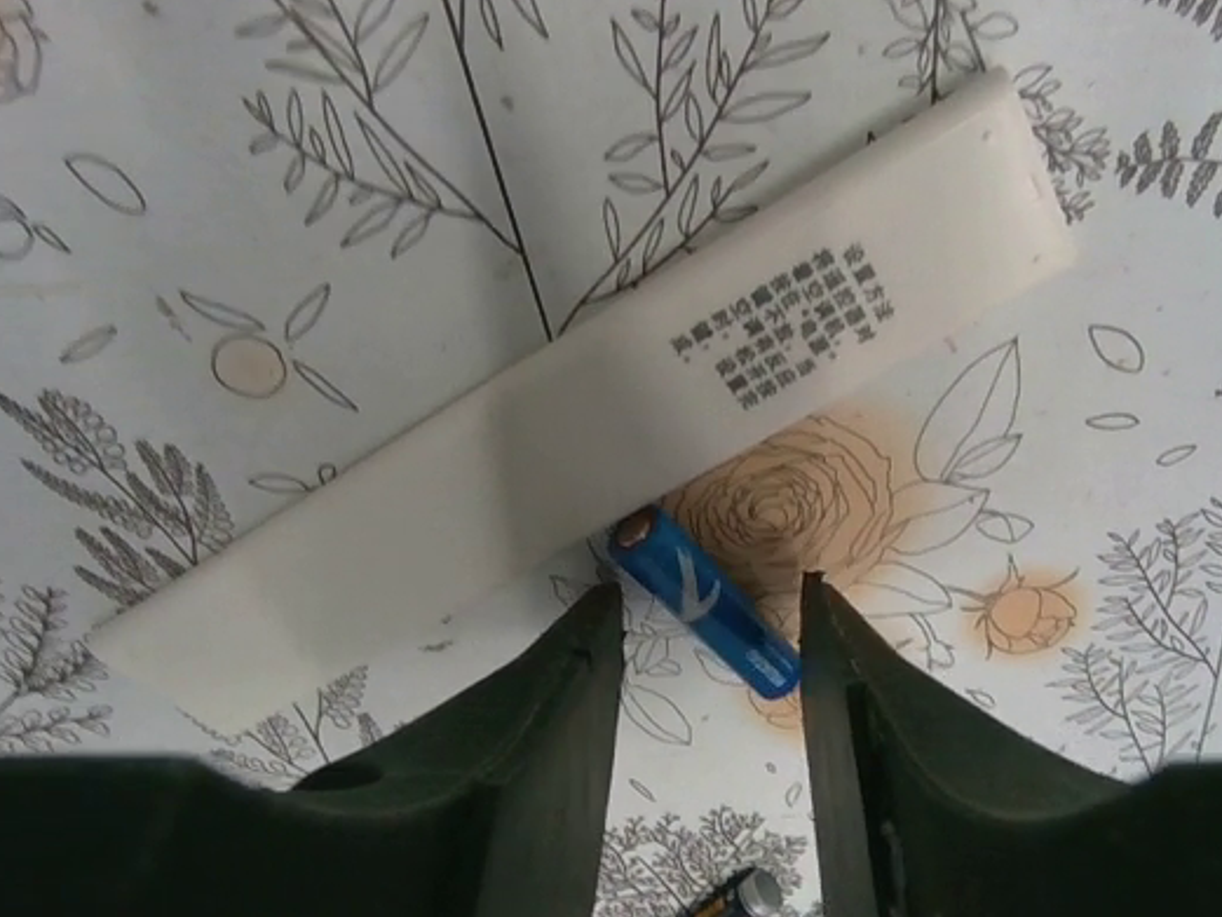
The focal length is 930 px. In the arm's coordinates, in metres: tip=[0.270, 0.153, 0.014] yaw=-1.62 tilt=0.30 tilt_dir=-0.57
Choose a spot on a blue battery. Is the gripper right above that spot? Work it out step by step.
Blue battery: at (653, 547)
Where the gripper would land: (710, 600)
Offset right in the image ≈ -0.009 m
Offset up in the image ≈ 0.015 m
Image right, in the arm's axes = (cos(yaw), sin(yaw)) = (cos(-1.62), sin(-1.62)) = (-0.049, -0.999)
Image up, in the arm's axes = (-sin(yaw), cos(yaw)) = (0.999, -0.049)
Move = offset right × image right + offset up × image up = -0.009 × (-0.049, -0.999) + 0.015 × (0.999, -0.049) = (0.015, 0.008) m
New position = tip + move = (0.270, 0.153) + (0.015, 0.008) = (0.285, 0.161) m
Length of the move = √(0.015² + 0.008²) = 0.017 m
Lined up (within 0.02 m)? 0.017 < 0.02, so yes
